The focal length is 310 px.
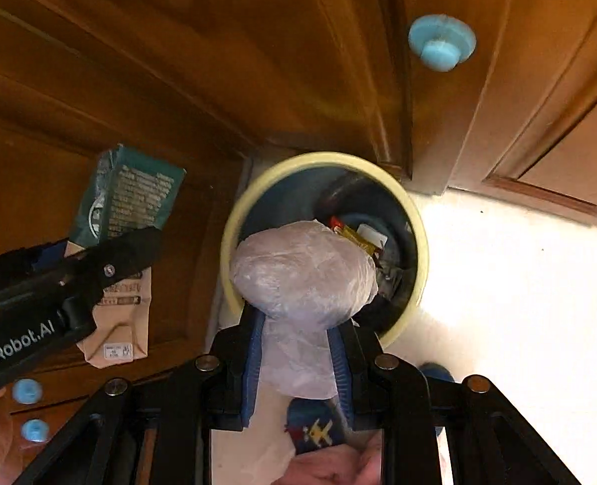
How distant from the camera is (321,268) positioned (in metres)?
0.120

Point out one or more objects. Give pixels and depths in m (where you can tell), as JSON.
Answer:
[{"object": "carton", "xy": [120, 212]}, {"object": "crumpled white plastic bag", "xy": [305, 277], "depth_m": 0.116}]

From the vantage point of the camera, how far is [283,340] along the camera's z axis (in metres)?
0.123

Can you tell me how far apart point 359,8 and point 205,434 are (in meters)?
0.250

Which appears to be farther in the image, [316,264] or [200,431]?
[316,264]

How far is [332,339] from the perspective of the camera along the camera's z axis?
109mm

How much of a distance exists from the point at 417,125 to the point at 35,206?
0.504m

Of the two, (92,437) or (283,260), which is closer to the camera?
(92,437)

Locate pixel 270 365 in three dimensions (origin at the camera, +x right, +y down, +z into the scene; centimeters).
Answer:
(-1.2, 5.3, 12.6)

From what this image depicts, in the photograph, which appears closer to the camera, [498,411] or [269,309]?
[498,411]

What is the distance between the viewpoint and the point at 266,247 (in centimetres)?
12.7

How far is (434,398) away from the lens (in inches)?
2.81

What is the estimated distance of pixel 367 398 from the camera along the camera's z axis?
0.076 m

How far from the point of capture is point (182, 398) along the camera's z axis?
6.8 cm

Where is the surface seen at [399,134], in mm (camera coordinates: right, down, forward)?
(126, -132, 353)

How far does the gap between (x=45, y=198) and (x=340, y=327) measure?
0.432 m

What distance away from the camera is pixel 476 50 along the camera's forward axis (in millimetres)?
177

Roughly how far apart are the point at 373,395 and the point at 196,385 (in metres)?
0.048
